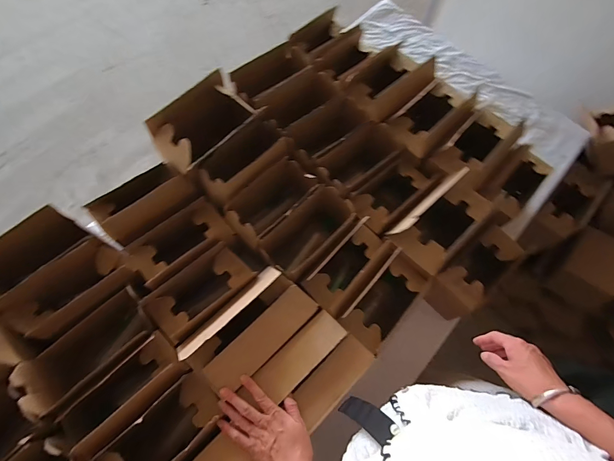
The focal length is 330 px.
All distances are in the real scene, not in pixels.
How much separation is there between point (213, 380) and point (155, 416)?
0.15 m

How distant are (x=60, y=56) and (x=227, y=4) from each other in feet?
3.37

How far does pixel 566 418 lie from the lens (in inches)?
15.82

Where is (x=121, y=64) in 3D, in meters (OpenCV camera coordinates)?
(-0.984, -0.879, 1.738)

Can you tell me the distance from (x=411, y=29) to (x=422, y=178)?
750 mm

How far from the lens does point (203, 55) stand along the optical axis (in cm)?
190.2

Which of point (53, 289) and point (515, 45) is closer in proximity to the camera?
point (53, 289)

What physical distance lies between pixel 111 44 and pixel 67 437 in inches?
78.97

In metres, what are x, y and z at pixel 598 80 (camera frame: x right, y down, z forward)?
(1.033, -0.532, 1.158)

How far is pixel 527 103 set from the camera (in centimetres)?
106.0

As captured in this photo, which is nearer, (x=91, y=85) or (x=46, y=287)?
(x=46, y=287)

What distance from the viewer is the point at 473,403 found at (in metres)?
0.42

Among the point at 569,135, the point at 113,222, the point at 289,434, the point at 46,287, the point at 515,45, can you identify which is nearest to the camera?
the point at 289,434

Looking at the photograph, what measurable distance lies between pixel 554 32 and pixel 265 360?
158.2 centimetres

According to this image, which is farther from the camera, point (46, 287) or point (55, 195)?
point (55, 195)

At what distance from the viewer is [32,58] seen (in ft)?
5.83

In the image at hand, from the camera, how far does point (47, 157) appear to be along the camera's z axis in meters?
1.71

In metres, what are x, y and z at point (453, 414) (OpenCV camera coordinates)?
(0.174, 0.218, 0.388)

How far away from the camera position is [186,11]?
207.2 cm

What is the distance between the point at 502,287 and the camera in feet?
4.44

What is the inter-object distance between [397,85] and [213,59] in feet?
4.93

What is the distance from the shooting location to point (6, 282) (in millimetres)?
635

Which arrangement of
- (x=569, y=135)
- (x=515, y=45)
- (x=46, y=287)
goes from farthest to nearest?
1. (x=515, y=45)
2. (x=569, y=135)
3. (x=46, y=287)
